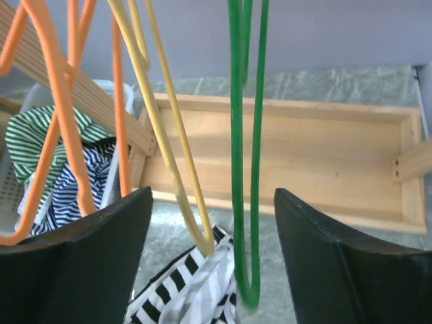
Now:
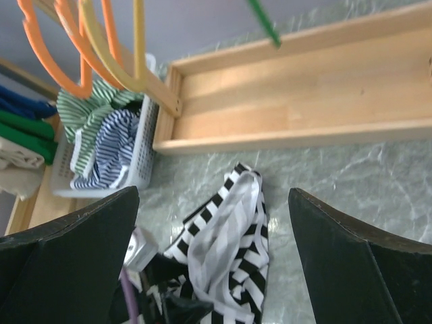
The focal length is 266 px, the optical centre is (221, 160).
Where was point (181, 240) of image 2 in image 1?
[147, 300]
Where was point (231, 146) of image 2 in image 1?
[209, 206]
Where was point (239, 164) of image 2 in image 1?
[215, 227]
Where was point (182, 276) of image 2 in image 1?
out of view
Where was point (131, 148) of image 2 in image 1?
[97, 193]
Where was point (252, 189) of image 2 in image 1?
[228, 260]
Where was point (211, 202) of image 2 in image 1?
[183, 265]
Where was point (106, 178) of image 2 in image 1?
hidden
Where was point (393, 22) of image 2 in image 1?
[373, 116]
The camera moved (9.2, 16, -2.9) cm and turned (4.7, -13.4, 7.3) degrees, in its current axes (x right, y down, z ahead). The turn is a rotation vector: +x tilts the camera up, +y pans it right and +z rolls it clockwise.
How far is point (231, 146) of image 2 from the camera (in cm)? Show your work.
Same point in image 1: (209, 206)
Lens distortion: small
Corrected for the turn = (209, 206) rotated by (-4.7, 13.4, -7.3) degrees = (280, 227)
Parallax in y = 227 − 146 = 81 px
Pixels from centre = 227 − 160 = 67 px
Depth = (focal length × move down − pixels from centre × move ahead) / parallax = (266 × 16 − 67 × (-2.9)) / 81 = (4256 − (-194.3)) / 81 = 4450.3 / 81 = 54.9 cm
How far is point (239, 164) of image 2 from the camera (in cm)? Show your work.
Same point in image 1: (215, 227)
Lens distortion: small
Corrected for the turn = (215, 227) rotated by (-4.7, 13.4, -7.3) degrees = (289, 249)
Parallax in y = 249 − 164 = 85 px
Pixels from centre = 249 − 160 = 89 px
Depth = (focal length × move down − pixels from centre × move ahead) / parallax = (266 × 16 − 89 × (-2.9)) / 85 = (4256 − (-258.1)) / 85 = 4514.1 / 85 = 53.1 cm
